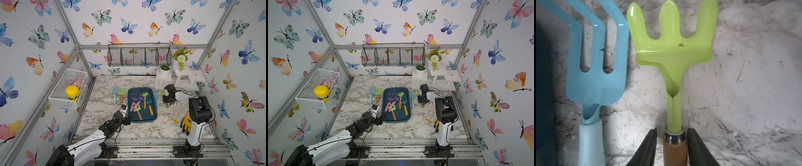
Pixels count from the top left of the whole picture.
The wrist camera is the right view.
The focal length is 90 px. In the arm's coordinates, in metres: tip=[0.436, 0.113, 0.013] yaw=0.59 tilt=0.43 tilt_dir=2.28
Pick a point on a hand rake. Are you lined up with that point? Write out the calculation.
Hand rake: pixel (672, 53)
Going straight down, the gripper lands at: (670, 135)
Error right in the image ≈ 0.002 m
Error up in the image ≈ 0.076 m
Image right, in the arm's axes = (cos(yaw), sin(yaw)) = (cos(0.59), sin(0.59)) = (0.831, 0.556)
Image up, in the arm's axes = (-sin(yaw), cos(yaw)) = (-0.556, 0.831)
Move = error right × image right + error up × image up = 0.002 × (0.831, 0.556) + 0.076 × (-0.556, 0.831) = (-0.041, 0.064) m
New position = tip + move = (0.436, 0.113) + (-0.041, 0.064) = (0.395, 0.177) m
Length of the move = √((-0.041)² + 0.064²) = 0.076 m
Lined up (within 0.02 m)? 0.076 ≥ 0.02, so no
